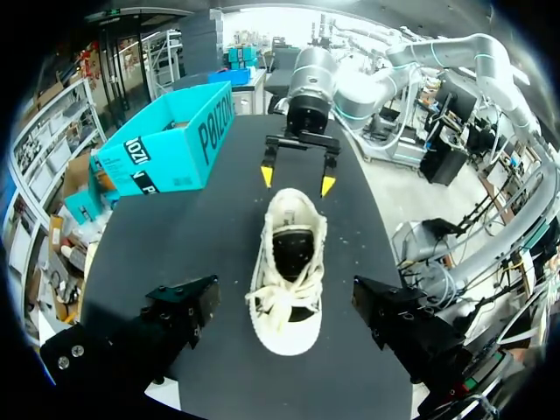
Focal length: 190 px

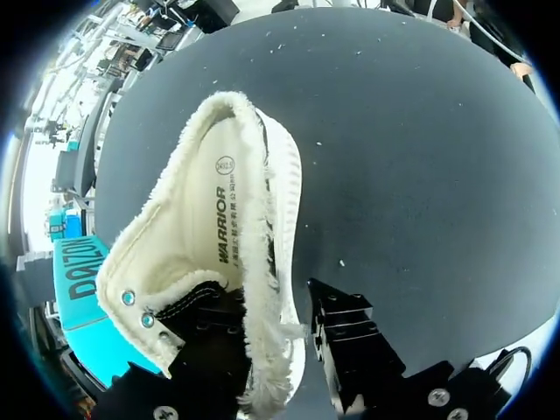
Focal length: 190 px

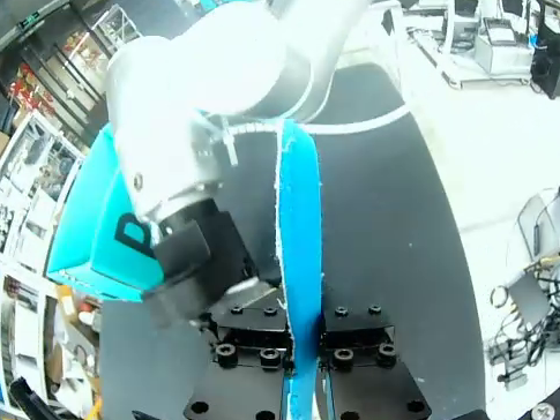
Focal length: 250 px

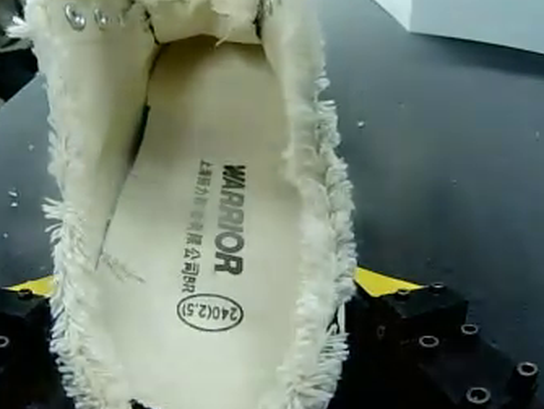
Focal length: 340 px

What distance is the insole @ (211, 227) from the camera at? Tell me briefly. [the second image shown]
The photo places the insole @ (211, 227) at a depth of 11cm.
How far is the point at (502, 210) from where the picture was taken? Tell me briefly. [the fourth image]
The point at (502, 210) lies at roughly 15cm from the camera.
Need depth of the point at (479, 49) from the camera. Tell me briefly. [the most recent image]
The depth of the point at (479, 49) is 30cm.
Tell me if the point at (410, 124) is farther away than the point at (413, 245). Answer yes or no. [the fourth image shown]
Yes.
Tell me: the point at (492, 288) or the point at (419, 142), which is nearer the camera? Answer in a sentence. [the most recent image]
Of the point at (419, 142) and the point at (492, 288), the one nearer the lens is the point at (492, 288).
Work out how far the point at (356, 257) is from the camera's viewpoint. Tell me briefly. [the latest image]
The depth of the point at (356, 257) is 13cm.
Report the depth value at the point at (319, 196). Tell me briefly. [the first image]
The point at (319, 196) sits 40cm from the camera.
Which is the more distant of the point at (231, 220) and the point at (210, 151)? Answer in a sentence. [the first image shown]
Between the point at (231, 220) and the point at (210, 151), the one lying at greater depth is the point at (210, 151).
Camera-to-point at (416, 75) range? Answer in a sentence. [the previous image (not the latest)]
The point at (416, 75) has a depth from the camera of 127cm.
